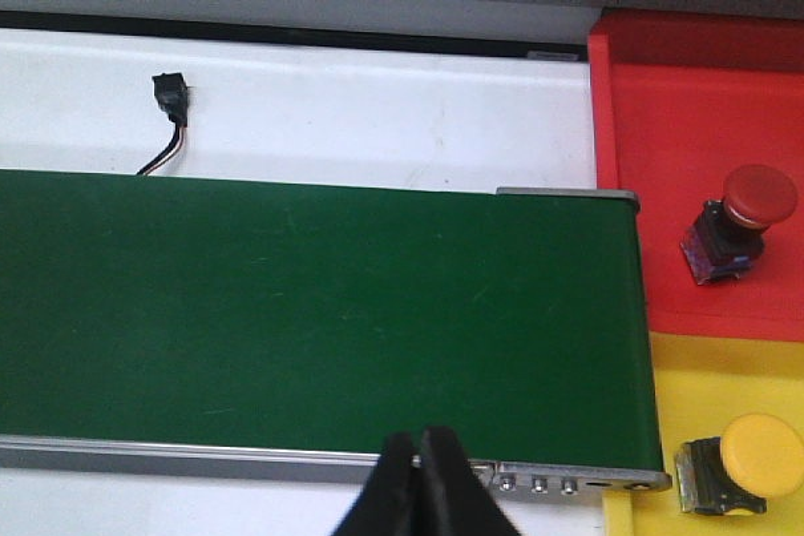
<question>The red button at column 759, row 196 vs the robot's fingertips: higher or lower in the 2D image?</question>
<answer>higher</answer>
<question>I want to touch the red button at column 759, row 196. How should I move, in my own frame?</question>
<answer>right: 0.180 m, up: 0.001 m and forward: 0.256 m</answer>
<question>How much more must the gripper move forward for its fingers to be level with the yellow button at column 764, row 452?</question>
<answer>roughly 0.156 m</answer>
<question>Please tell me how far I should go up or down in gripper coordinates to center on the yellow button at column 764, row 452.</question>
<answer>down: 0.095 m</answer>
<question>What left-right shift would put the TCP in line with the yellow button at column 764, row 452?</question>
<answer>right: 0.151 m</answer>
